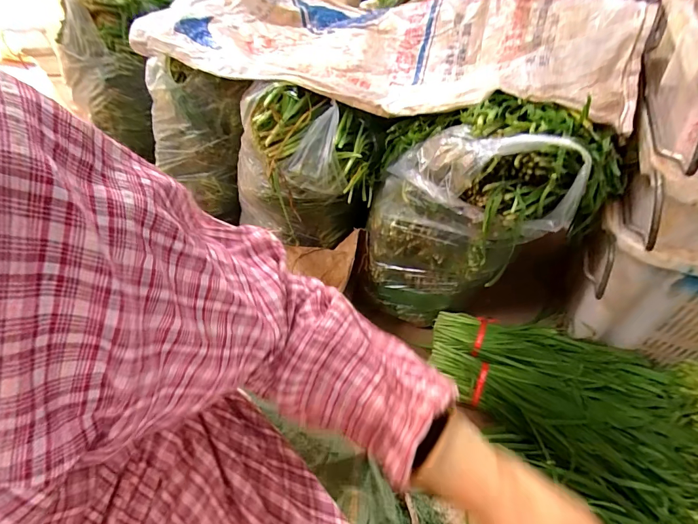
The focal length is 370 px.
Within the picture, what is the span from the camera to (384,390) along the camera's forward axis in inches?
11.43

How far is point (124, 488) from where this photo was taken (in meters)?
0.288

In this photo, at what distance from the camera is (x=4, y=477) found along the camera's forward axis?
140 millimetres

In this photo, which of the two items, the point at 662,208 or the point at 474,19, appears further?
the point at 474,19

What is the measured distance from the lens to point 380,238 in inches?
28.15

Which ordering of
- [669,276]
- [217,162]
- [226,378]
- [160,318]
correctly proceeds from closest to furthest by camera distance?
[160,318] → [226,378] → [669,276] → [217,162]

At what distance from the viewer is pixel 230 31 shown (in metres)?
0.833

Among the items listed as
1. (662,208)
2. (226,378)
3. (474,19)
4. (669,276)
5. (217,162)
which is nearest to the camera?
(226,378)

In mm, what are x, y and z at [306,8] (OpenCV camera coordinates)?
(-109, -645, 945)

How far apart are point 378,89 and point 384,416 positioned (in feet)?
2.003

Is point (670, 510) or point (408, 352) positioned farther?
point (670, 510)

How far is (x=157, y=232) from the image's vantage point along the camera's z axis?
186 mm

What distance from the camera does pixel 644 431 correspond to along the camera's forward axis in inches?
24.22

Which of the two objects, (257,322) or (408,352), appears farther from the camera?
(408,352)

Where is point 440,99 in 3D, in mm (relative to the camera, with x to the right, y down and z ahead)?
(153, -271, 620)

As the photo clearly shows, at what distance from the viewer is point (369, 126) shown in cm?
70.2

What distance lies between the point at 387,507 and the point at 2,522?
0.527 metres

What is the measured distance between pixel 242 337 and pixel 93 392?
93 mm

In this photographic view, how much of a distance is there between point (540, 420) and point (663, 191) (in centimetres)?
41.2

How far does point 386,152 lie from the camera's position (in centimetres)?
69.6

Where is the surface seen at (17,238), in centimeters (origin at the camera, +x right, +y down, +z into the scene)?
(-11.4, -0.8, 12.8)

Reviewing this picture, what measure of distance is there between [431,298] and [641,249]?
364mm

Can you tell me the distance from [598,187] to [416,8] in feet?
1.662
